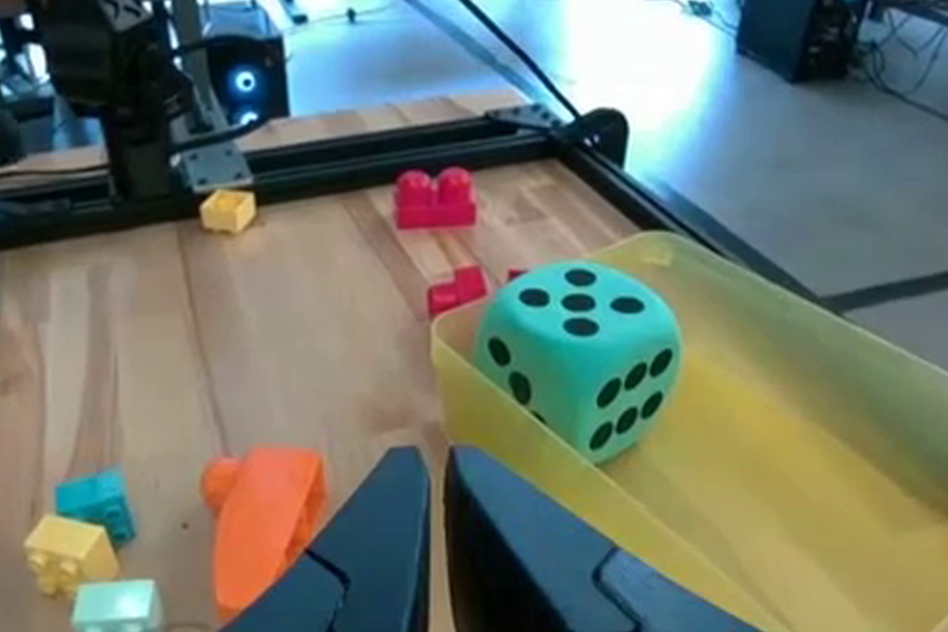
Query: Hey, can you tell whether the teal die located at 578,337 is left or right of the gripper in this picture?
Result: Right.
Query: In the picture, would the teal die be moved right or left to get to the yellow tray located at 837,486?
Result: Right.
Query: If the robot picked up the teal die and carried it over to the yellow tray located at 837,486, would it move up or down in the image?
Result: Down.
